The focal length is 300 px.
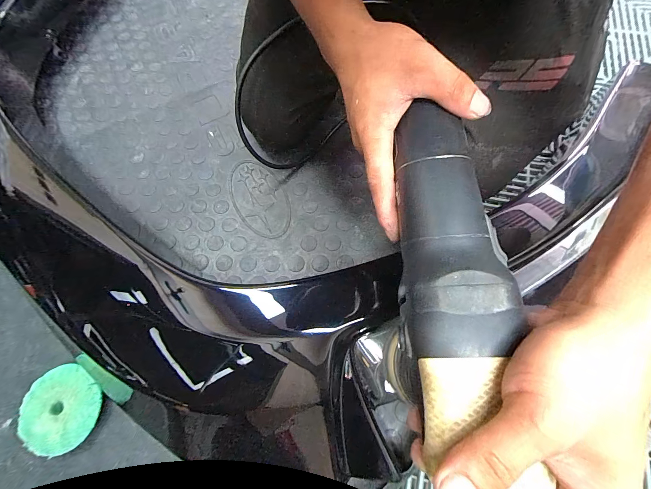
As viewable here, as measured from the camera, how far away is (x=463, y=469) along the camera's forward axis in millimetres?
137

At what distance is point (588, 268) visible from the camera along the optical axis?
6.89 inches

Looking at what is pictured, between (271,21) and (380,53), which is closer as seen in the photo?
(380,53)

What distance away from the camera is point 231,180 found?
48.9 cm

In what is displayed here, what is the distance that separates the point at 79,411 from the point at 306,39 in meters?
0.520

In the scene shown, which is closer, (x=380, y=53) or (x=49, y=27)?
(x=380, y=53)

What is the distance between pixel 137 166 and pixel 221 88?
0.690 ft

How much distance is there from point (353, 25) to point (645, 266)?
234mm

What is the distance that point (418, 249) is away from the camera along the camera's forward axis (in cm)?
19.7

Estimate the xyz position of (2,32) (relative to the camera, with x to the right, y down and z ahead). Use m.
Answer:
(-0.545, -0.357, 0.505)

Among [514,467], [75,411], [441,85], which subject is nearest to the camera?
[514,467]

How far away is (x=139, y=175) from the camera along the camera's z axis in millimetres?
489

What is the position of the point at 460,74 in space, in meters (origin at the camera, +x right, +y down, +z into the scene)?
(0.092, -0.117, 0.206)

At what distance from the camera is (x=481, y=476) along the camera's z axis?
0.134m

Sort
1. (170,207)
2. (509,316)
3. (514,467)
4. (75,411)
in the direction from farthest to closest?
(170,207), (75,411), (509,316), (514,467)

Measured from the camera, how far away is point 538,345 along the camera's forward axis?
0.481ft

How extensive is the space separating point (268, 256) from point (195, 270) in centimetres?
10.5

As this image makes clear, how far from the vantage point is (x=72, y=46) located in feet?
1.949

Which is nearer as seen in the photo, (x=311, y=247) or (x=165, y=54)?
(x=311, y=247)

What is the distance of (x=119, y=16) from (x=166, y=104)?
0.295 meters

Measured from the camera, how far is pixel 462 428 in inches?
6.09

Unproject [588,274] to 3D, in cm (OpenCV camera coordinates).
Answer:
(15.0, 1.7, 17.2)
